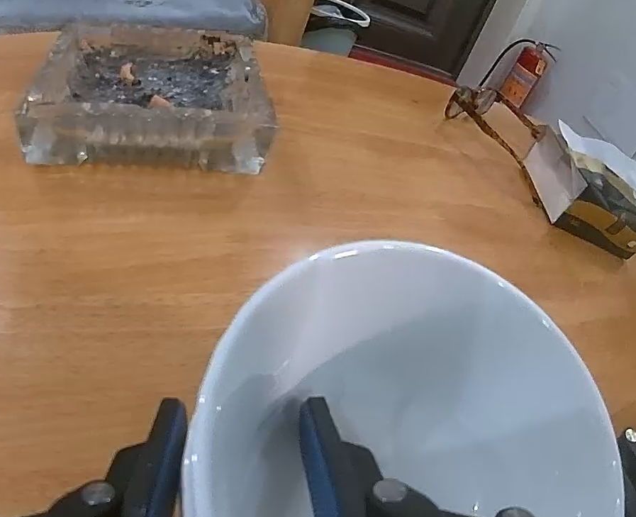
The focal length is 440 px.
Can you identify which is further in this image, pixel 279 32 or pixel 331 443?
pixel 279 32

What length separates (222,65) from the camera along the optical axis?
0.314 m

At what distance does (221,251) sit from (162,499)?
0.514 feet

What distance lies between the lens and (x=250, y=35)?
31.29 inches

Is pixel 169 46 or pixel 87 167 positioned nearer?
pixel 87 167

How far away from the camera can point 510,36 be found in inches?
70.33

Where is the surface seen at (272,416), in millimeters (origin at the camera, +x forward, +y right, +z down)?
(114, -12, 44)

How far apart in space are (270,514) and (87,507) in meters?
0.055

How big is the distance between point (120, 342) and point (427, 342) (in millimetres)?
122

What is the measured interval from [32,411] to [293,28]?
90.3 cm

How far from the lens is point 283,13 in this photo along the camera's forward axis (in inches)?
31.82

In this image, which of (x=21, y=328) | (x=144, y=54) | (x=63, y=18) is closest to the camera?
(x=21, y=328)

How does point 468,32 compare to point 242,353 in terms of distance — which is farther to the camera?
point 468,32

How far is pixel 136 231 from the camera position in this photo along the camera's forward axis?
0.682 feet

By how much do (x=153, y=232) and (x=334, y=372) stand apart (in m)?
0.130

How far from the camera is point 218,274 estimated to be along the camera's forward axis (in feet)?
0.684

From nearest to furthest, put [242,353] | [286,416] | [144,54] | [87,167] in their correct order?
[242,353]
[286,416]
[87,167]
[144,54]

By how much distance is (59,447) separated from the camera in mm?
128

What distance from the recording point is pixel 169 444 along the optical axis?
0.085 meters

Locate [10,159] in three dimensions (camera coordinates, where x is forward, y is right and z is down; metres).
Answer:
(0.210, -0.181, -0.066)

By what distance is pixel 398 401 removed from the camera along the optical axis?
140 millimetres

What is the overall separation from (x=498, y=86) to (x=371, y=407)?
2.184 metres

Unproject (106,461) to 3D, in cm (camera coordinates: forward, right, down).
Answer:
(13.3, -7.6, 7.4)
